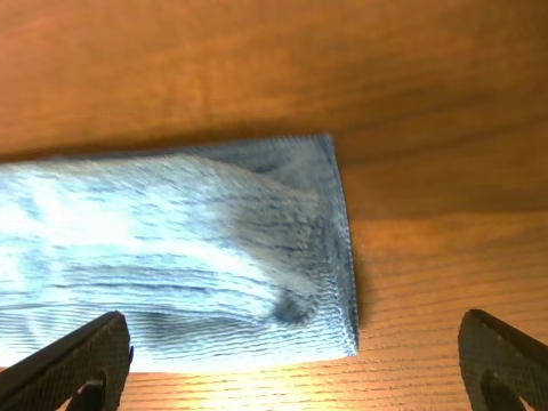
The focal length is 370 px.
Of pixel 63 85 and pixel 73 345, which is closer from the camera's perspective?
pixel 73 345

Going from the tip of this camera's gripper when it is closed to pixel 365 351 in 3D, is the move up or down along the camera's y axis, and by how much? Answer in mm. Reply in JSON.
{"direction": "down", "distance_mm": 35}

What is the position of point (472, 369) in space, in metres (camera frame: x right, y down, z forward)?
(0.047, 0.039, 0.085)

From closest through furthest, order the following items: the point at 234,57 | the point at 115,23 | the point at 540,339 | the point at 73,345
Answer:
the point at 73,345 < the point at 540,339 < the point at 234,57 < the point at 115,23

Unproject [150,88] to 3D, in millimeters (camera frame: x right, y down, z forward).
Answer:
(-70, -67, 214)

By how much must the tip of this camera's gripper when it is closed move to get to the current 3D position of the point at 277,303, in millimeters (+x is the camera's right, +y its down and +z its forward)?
(-2, 11, 78)

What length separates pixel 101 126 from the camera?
0.721 ft

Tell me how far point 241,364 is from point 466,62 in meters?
0.183

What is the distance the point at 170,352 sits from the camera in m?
0.187

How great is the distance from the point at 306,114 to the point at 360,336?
11.3cm

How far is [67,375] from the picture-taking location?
0.075 meters

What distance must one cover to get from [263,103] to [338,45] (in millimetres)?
49

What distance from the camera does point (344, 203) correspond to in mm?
181

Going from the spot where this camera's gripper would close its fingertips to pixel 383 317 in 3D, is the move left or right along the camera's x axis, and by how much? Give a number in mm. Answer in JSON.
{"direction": "right", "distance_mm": 48}

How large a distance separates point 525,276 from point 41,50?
297 mm

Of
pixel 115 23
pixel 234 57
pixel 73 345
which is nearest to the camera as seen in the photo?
pixel 73 345

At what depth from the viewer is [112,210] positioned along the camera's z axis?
0.600ft

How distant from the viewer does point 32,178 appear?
195mm

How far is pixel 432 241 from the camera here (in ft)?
0.559

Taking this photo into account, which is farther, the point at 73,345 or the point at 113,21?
the point at 113,21

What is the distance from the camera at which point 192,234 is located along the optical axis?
17.5 cm

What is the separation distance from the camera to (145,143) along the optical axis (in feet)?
0.694

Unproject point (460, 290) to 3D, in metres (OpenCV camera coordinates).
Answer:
(0.086, 0.039, 0.166)

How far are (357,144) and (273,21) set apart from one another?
3.24 inches

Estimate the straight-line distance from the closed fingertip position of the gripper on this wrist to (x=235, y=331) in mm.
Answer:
92

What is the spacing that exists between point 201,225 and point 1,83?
17.7cm
